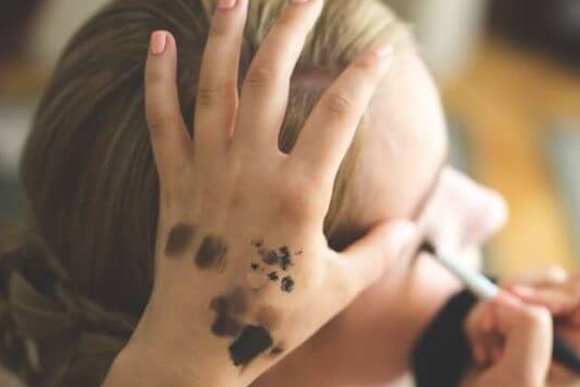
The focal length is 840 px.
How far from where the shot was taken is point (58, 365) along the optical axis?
0.69 m

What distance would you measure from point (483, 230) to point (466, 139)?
63.2 inches

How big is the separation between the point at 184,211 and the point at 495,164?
1808 millimetres

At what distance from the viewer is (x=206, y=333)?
1.80 feet

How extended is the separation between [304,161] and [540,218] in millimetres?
1674

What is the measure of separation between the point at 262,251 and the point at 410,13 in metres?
1.99

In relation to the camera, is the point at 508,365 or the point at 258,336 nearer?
the point at 258,336

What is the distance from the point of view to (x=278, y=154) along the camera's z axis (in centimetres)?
54

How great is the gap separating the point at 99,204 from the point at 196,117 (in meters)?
0.12

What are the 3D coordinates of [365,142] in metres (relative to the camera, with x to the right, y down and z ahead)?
(0.06, -0.04, 0.62)

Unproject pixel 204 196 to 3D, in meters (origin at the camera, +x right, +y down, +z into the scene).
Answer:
(-0.05, 0.00, 0.55)

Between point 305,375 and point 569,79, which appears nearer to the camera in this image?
point 305,375

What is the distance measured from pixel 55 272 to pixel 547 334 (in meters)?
0.39

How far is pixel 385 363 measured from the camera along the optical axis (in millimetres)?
727

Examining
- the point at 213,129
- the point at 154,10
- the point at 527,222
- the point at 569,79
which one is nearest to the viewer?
the point at 213,129

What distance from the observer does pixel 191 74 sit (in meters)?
0.61

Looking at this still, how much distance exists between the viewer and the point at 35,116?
714mm

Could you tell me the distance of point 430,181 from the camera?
26.6 inches

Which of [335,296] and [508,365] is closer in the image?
[335,296]

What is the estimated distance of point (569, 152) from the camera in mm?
2302

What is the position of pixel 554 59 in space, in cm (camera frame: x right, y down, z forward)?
(86, -44, 271)

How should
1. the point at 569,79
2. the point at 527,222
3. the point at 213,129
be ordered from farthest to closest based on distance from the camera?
the point at 569,79 → the point at 527,222 → the point at 213,129

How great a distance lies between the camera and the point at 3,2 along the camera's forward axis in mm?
1548
